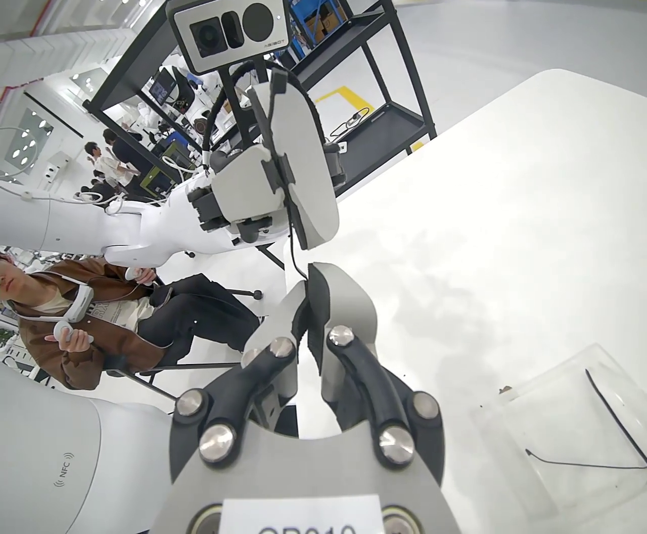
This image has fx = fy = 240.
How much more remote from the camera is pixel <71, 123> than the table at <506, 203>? 103.2 inches
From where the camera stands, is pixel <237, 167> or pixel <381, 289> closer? pixel <237, 167>
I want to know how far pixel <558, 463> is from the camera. 6.6 inches
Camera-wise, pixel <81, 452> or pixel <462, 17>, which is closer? pixel <81, 452>
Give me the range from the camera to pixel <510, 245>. 10.9 inches
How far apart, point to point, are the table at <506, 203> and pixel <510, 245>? 2.6 inches
